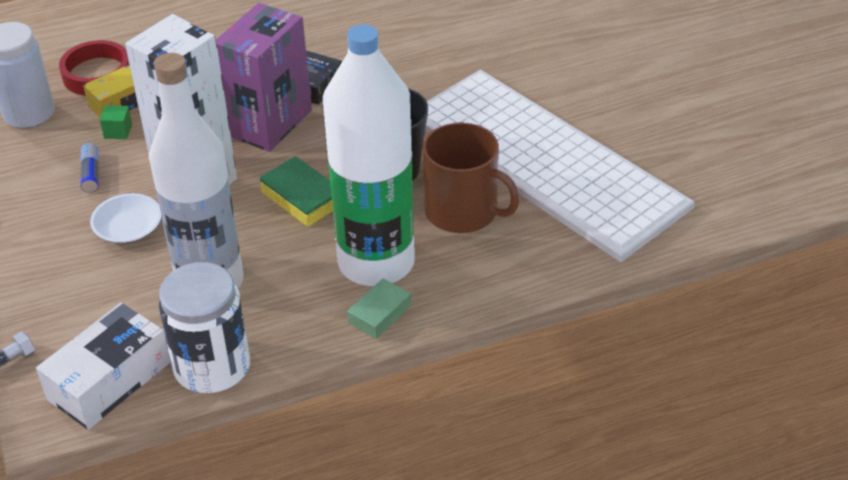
What is the depth value of the mug located at <465, 189> (meters)? Return JSON. -> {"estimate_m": 1.49}
Check whether the distance from the camera to the block located at <116, 122> is below 1 m. Return JSON. -> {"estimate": false}
Okay, the bottle located at <370, 163> versus the keyboard located at <564, 167>: which one's closer to the camera? Return JSON. -> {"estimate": "bottle"}
Where along the depth axis is the spot at <266, 80>, counting from the camera (meters)? Return JSON. -> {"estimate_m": 1.58}
Can you tell how far the spot at <618, 200> is from the camera (meters)? Return JSON. -> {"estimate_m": 1.55}
Does the spot at <228, 62> fall at a range of less than 3 m from the camera? Return JSON. -> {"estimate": true}
